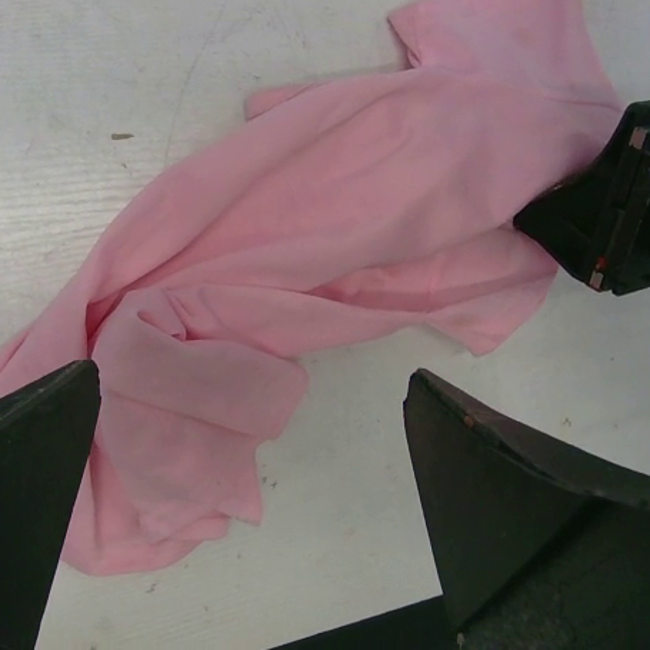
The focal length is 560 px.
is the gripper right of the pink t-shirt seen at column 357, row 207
No
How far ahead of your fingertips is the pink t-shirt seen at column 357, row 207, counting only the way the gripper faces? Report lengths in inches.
7.1 inches
